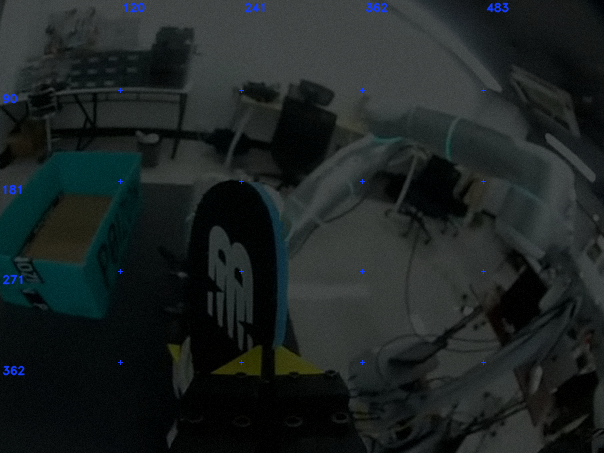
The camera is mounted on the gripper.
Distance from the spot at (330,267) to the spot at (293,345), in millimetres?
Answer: My estimate is 1442 mm.
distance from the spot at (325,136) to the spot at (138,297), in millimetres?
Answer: Somewhere around 1761 mm.
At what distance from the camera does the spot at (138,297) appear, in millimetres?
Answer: About 441 mm.
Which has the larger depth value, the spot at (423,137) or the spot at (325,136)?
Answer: The farther one is the spot at (325,136).
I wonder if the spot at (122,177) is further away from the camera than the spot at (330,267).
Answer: no
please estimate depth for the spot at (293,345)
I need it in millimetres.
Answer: It's roughly 498 mm from the lens.
